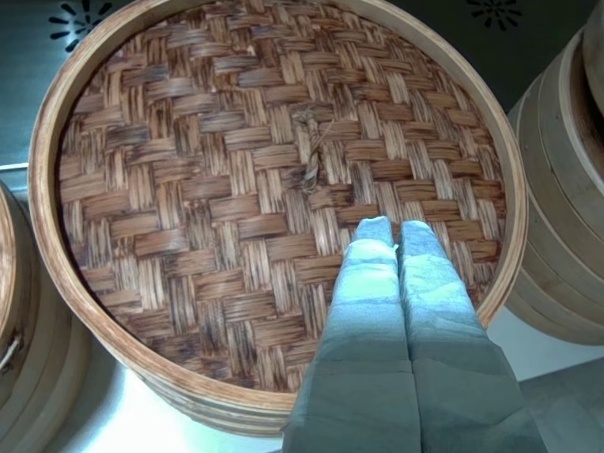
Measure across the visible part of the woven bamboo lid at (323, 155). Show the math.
True size ≈ 26.2 cm
Edge pixels: (61, 290), (477, 77)
Size in pixels = sqrt((477 - 61)^2 + (290 - 77)^2) = 467 px
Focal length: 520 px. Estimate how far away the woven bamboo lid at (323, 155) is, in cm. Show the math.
Distance from the camera = focal length * true size / size in pixels = 520 * 26.2 / 467 = 29.2 cm
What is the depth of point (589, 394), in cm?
146.4
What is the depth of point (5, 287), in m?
0.271
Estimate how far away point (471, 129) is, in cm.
31.8
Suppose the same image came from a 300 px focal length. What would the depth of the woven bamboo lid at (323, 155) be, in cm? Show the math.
Distance from the camera = focal length * true size / size in pixels = 300 * 26.2 / 467 = 16.8 cm
